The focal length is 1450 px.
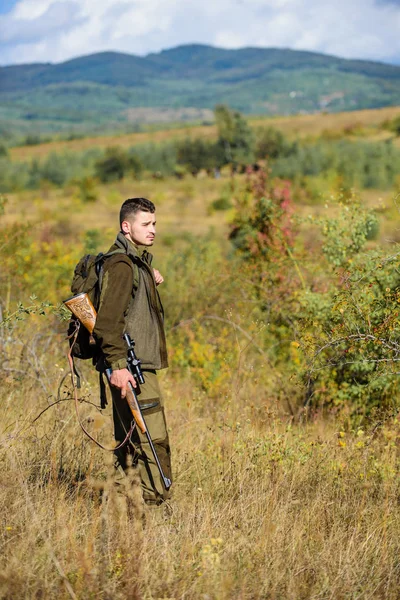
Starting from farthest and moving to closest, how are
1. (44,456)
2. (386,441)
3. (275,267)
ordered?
1. (275,267)
2. (386,441)
3. (44,456)

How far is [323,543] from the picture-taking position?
6703 mm

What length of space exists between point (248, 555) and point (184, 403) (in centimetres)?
677

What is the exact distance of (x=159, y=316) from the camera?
24.1 feet

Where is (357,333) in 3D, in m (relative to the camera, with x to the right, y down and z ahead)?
(1.00, 0.21, 9.18)

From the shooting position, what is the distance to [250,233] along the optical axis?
1890 cm

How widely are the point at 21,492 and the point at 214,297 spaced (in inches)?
509

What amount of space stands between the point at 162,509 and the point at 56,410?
2.95 m

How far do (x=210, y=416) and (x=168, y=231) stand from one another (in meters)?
54.0

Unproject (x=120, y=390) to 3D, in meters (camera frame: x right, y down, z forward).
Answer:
(-0.38, 0.43, 6.95)

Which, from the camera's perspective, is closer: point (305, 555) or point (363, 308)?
point (305, 555)

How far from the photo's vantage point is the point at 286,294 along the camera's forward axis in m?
15.4

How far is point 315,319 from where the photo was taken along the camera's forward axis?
12.6 metres

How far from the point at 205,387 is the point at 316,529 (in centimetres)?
828

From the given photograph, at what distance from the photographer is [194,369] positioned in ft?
52.0

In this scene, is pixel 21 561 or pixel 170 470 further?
pixel 170 470

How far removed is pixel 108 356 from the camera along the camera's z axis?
674 centimetres

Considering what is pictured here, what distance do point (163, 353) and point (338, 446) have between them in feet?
7.53

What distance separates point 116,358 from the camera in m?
6.74

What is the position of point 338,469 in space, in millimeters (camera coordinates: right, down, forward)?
(808, 989, 8450)

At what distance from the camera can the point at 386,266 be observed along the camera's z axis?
1126cm

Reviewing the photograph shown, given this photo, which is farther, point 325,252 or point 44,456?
point 325,252

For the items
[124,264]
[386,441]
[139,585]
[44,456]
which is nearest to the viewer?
[139,585]
